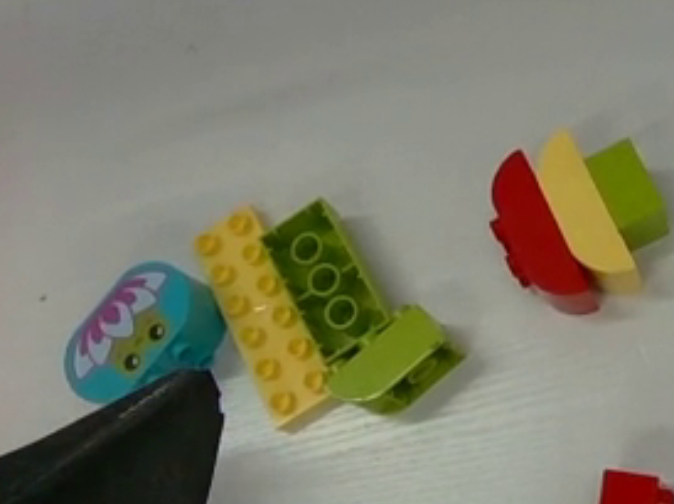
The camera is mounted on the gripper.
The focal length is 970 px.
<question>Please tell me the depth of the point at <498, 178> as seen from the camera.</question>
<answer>Around 366 millimetres.</answer>
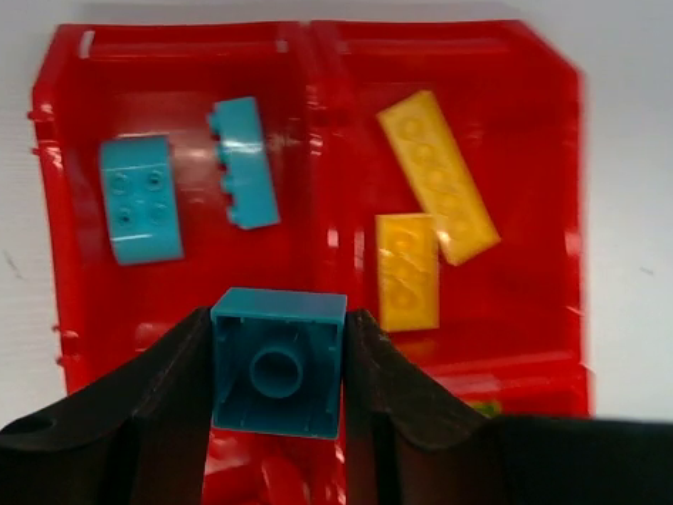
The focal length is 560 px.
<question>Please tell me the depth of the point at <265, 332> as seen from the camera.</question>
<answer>Around 134 millimetres.</answer>
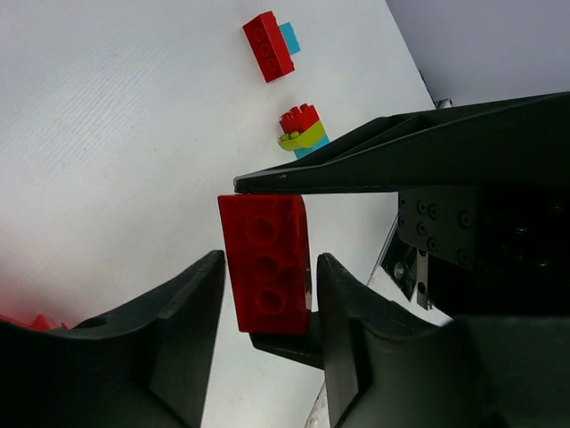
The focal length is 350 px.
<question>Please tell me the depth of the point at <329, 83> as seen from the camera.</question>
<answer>Around 461 millimetres.</answer>
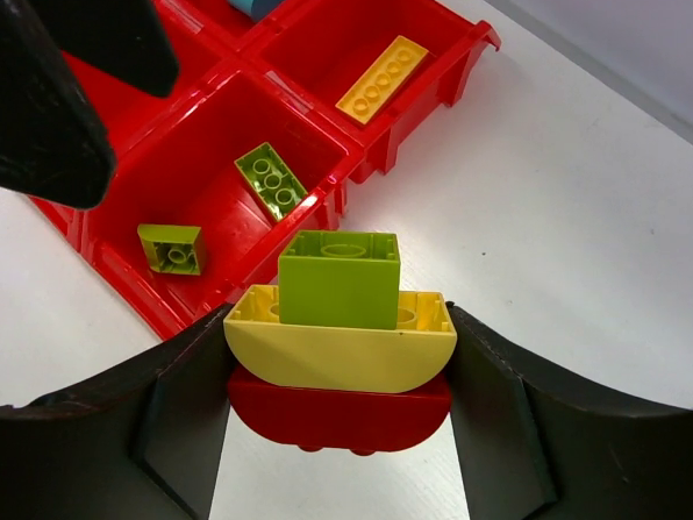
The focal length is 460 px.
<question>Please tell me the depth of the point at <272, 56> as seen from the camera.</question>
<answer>Around 334 millimetres.</answer>
